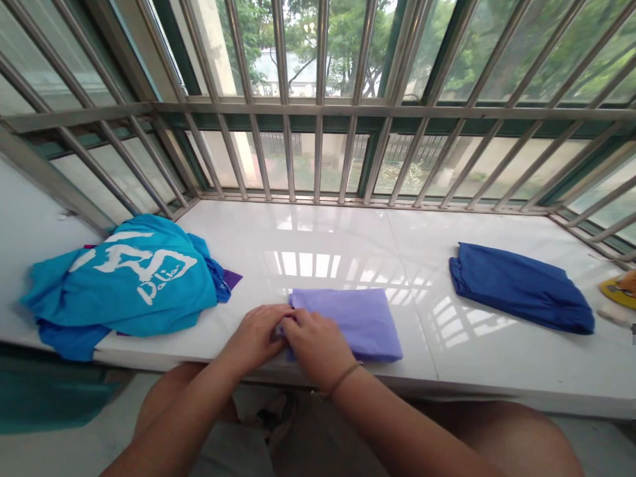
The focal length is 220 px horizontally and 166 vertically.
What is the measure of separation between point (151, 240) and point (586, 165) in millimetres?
1404

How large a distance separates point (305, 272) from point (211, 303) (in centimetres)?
101.3

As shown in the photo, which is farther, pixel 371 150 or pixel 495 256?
pixel 371 150

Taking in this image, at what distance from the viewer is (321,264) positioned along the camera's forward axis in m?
1.339

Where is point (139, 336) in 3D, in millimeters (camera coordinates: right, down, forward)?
(-371, 267, 457)

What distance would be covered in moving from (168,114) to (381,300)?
37.40 inches

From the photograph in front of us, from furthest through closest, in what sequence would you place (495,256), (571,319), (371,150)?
(371,150), (495,256), (571,319)

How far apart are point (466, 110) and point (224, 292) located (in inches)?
34.78

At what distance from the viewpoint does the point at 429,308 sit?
1.215 meters

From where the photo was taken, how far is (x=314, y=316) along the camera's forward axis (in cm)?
40.1

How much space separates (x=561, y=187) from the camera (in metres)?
0.797

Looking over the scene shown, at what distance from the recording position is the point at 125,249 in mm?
515

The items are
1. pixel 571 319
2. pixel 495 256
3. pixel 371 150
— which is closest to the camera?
pixel 571 319

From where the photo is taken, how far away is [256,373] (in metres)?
0.657

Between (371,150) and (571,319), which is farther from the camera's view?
(371,150)

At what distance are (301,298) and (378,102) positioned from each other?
2.320ft

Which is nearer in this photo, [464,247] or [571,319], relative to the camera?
[571,319]

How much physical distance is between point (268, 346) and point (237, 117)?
2.710 feet

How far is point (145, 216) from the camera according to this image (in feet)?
2.150

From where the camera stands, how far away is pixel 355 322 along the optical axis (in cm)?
44.6

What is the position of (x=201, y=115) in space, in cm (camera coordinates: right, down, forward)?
(-36.6, -50.9, 63.1)

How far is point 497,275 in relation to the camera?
582 mm

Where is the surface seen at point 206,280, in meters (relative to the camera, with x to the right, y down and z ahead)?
(-0.267, 0.131, 0.519)
